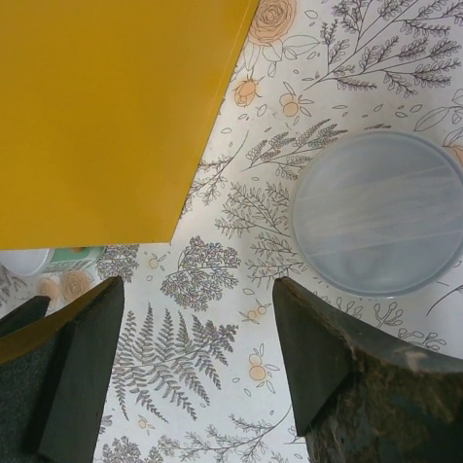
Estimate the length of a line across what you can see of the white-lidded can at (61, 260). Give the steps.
Real size ≈ 7.8 cm
Edge pixels: (2, 263), (98, 259)
Size in pixels = √((98 − 2)² + (263 − 259)²) = 96 px
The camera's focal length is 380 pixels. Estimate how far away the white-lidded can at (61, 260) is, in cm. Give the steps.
Depth = focal length × real size / size in pixels = 380 × 7.8 / 96 = 30.9 cm
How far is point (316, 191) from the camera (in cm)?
17.7
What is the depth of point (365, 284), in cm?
16.7
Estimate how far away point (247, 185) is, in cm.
28.4
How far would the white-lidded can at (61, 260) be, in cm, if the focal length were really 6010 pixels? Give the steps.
Depth = focal length × real size / size in pixels = 6010 × 7.8 / 96 = 488.3 cm
